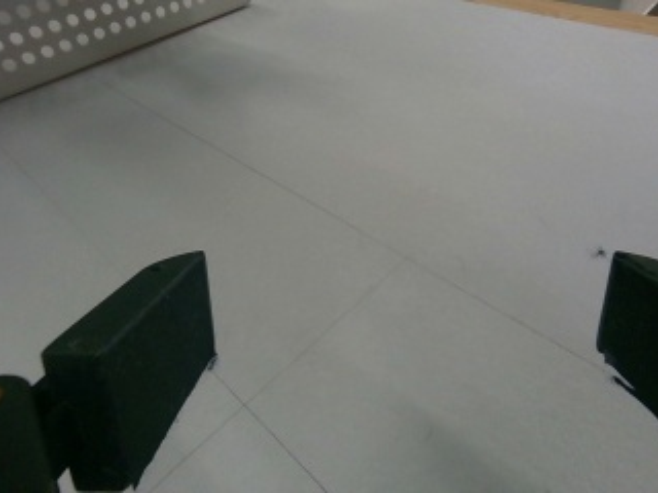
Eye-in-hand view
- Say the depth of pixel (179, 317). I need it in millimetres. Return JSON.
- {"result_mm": 88}
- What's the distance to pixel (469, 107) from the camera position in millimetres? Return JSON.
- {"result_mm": 289}
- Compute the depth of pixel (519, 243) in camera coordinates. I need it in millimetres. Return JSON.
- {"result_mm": 202}
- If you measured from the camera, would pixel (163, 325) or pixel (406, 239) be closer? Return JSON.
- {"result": "pixel (163, 325)"}
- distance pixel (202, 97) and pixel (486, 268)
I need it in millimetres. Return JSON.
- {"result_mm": 256}
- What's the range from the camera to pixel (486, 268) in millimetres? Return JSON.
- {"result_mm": 194}
